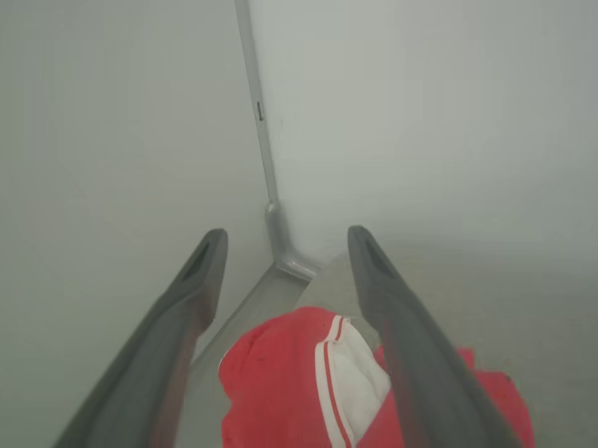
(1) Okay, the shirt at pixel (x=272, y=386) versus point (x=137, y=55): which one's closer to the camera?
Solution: shirt at pixel (x=272, y=386)
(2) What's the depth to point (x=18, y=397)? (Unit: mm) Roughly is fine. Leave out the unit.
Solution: 331
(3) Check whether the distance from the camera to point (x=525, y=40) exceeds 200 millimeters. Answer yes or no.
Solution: yes
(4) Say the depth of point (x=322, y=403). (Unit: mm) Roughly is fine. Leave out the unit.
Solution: 231
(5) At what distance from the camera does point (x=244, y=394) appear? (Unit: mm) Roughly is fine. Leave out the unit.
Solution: 237
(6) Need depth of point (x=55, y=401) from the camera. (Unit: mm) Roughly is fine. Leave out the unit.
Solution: 373
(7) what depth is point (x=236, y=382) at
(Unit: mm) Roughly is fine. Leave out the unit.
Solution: 248
